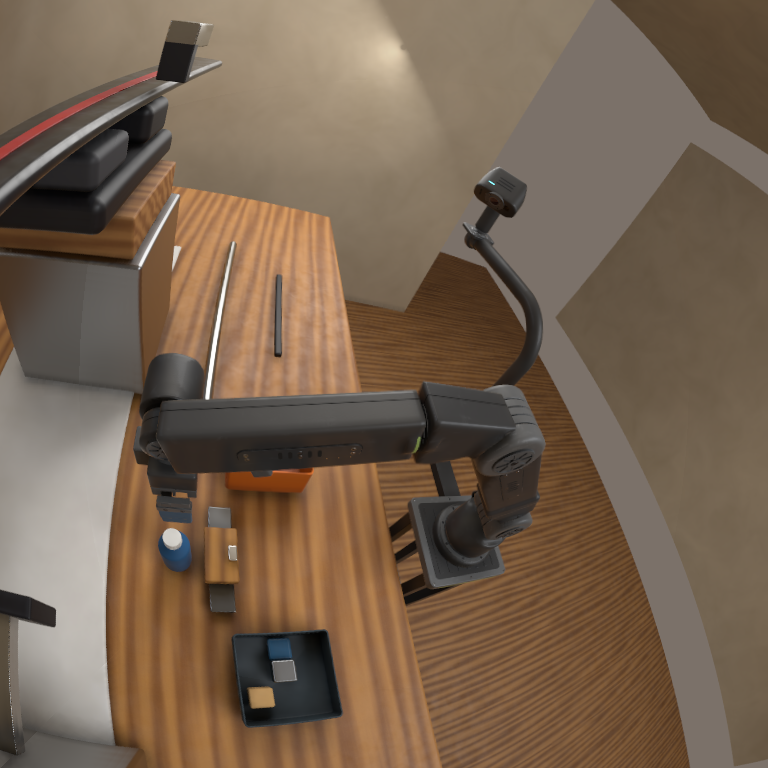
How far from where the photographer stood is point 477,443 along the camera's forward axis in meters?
0.348

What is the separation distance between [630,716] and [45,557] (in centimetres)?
277.0

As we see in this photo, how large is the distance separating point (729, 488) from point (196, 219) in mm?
3857

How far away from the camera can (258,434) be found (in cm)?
27.4

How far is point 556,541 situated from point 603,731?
48.59 inches

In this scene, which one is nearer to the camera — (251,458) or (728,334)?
(251,458)

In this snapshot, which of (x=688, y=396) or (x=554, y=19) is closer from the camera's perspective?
(x=554, y=19)

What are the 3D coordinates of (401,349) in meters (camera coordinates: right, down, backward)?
(0.116, -0.229, -2.568)

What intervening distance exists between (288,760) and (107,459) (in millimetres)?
641

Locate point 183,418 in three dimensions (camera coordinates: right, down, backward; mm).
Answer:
(-152, 26, -267)

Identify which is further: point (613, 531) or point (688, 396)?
point (688, 396)

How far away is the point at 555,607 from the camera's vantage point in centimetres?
171.9

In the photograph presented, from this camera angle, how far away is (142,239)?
1.785ft

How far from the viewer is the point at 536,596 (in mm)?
1728

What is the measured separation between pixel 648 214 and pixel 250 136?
367.0 cm

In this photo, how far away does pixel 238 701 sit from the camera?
457 millimetres

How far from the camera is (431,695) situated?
4.011ft

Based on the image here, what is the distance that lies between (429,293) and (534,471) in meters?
2.931

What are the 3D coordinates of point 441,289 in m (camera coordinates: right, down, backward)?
(0.514, -0.845, -3.374)

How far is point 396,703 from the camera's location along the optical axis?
549 millimetres

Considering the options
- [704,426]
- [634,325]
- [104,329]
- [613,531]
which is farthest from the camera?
[634,325]

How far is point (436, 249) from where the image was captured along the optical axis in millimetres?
2471

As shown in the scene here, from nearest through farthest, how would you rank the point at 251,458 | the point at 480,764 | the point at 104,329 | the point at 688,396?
the point at 251,458
the point at 104,329
the point at 480,764
the point at 688,396
